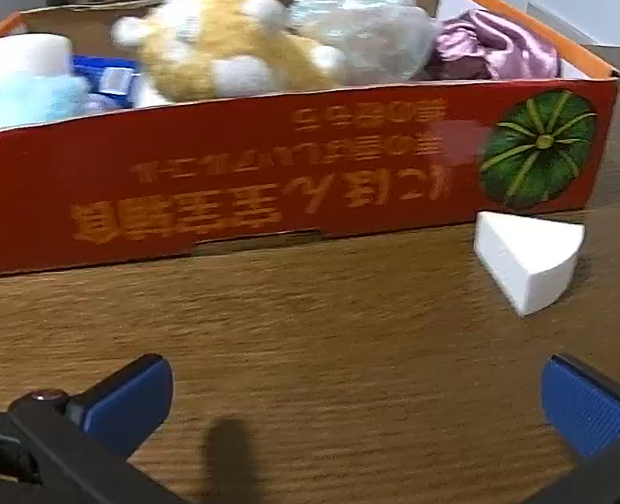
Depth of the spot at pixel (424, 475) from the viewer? 160 mm.
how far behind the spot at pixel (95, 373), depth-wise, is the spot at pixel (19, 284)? 39 mm.
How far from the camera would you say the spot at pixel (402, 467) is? 163 mm.
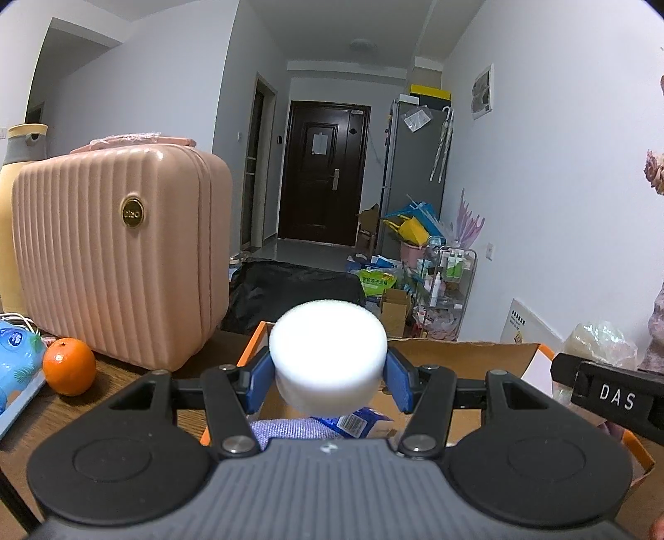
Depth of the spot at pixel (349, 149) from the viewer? 4286 mm.
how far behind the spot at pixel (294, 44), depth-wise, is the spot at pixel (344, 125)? 1067 mm.
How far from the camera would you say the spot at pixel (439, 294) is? 1870 mm.
